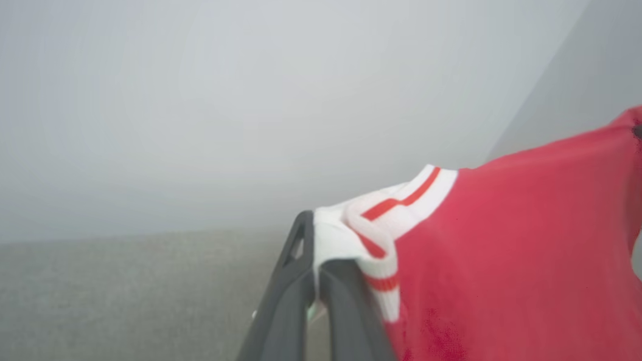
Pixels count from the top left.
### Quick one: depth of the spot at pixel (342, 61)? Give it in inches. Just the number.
14.7

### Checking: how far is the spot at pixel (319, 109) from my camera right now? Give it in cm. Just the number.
41.3

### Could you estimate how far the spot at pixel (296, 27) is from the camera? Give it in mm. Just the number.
336

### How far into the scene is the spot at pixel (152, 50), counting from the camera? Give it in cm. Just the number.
32.0

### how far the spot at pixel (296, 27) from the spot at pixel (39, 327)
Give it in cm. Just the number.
35.3

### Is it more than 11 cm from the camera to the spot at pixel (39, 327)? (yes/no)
yes

